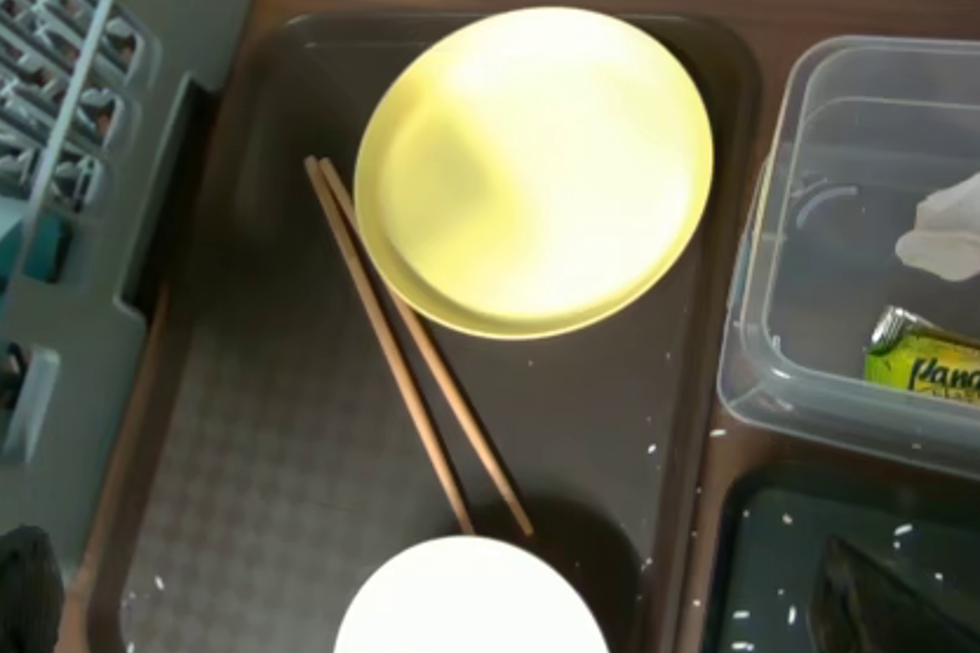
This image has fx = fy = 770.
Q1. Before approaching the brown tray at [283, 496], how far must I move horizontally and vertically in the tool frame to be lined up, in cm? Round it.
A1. left by 8 centimetres, down by 18 centimetres

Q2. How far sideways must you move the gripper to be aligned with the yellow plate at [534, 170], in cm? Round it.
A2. right by 6 centimetres

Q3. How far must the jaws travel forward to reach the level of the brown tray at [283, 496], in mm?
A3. about 259 millimetres

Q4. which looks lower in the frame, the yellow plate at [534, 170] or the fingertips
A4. the fingertips

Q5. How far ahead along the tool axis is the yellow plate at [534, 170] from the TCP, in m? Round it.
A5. about 0.34 metres

